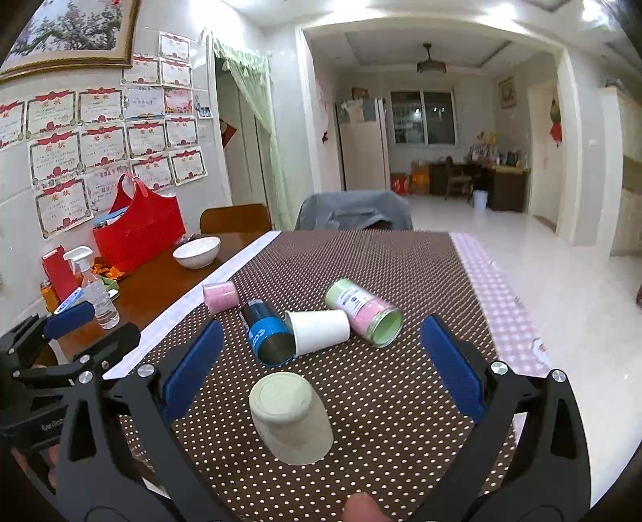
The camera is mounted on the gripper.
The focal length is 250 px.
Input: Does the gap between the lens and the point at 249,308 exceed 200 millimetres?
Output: yep
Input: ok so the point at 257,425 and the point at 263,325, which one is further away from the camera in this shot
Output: The farther one is the point at 263,325.
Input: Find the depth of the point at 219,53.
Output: About 1306 millimetres.
